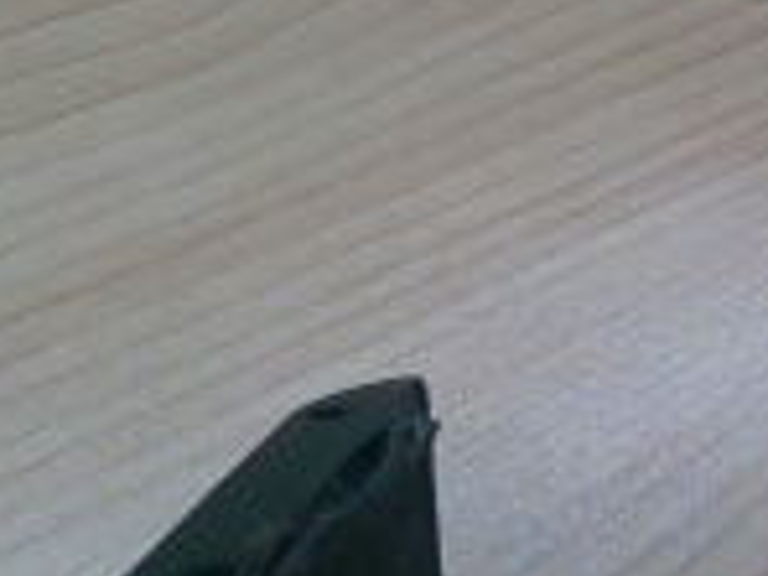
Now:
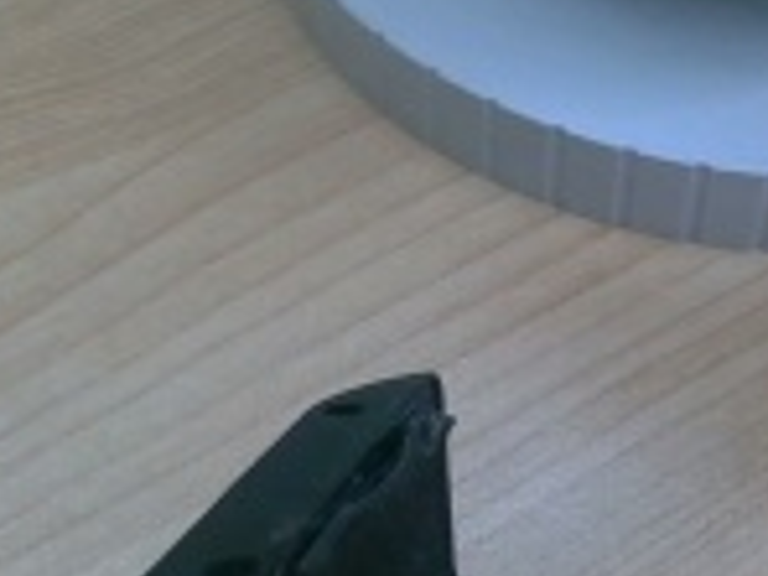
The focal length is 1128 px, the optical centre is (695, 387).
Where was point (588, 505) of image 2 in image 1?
[756, 208]
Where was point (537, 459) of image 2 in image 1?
[710, 169]
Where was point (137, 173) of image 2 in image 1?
out of view
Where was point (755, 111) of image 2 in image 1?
out of view
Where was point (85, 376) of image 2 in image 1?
[322, 82]
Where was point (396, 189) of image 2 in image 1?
out of view
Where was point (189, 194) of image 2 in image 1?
out of view
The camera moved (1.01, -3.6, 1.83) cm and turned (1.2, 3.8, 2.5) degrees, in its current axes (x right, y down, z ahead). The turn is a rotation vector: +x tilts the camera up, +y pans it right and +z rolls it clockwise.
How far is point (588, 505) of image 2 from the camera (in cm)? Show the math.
Match in image 1: (756, 208)
Lens distortion: small
With the camera's turn undone = (756, 208) rotated by (-1.2, -3.8, -2.5) degrees = (674, 231)
Parallax in y = 231 - 505 = -274 px
Pixels from centre = 231 - 387 = -156 px
Depth = (focal length * move down - pixels from centre * move ahead) / parallax = (1128 * (-3.6) - (-156) * 1.83) / (-274) = (-4060.8 - (-285.48)) / (-274) = -3775.32 / (-274) = 13.8 cm
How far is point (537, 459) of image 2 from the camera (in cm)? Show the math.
Match in image 1: (710, 169)
Lens distortion: small
With the camera's turn undone = (710, 169) rotated by (-1.2, -3.8, -2.5) degrees = (626, 194)
Parallax in y = 194 - 459 = -265 px
Pixels from centre = 194 - 387 = -193 px
Depth = (focal length * move down - pixels from centre * move ahead) / parallax = (1128 * (-3.6) - (-193) * 1.83) / (-265) = (-4060.8 - (-353.19)) / (-265) = -3707.61 / (-265) = 14.0 cm
